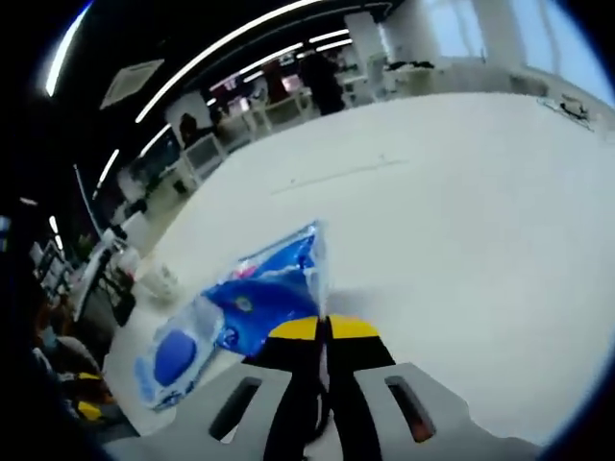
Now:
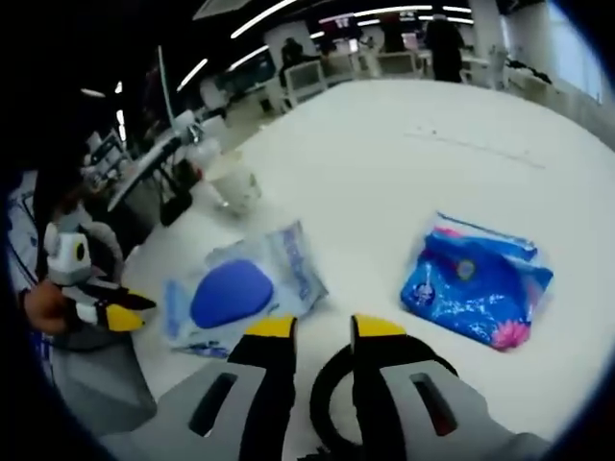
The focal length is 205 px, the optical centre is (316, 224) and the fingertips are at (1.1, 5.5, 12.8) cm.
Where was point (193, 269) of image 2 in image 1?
[148, 347]
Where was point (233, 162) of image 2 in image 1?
[149, 262]
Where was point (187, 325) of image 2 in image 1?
[156, 387]
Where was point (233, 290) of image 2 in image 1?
[174, 352]
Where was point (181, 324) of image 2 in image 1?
[152, 387]
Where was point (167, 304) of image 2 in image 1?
[139, 378]
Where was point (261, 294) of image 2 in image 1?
[189, 349]
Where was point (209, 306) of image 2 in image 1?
[164, 369]
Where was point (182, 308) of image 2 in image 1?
[150, 376]
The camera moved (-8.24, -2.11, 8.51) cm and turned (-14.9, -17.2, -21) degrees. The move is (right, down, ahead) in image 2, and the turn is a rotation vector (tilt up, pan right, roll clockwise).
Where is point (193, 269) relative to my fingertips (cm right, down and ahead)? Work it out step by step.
Match in image 1: (148, 347)
Lens distortion: too large to triangulate
Depth by eye ≈ 23.2 cm
Right of the camera ≈ -16.4 cm
Down from the camera ≈ 6.0 cm
From the fingertips = (right, down, depth) − fingertips = (-16.4, 6.0, 23.2) − (1.1, 5.5, 12.8) = (-17.5, 0.5, 10.4) cm
Between the fingers? no
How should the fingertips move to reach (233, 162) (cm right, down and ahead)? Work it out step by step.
Match in image 1: (149, 262)
Lens distortion: too large to triangulate
Depth by eye ≈ 25.8 cm
Right of the camera ≈ -11.6 cm
Down from the camera ≈ -8.6 cm
From the fingertips = (right, down, depth) − fingertips = (-11.6, -8.6, 25.8) − (1.1, 5.5, 12.8) = (-12.7, -14.1, 13.0) cm
Between the fingers? no
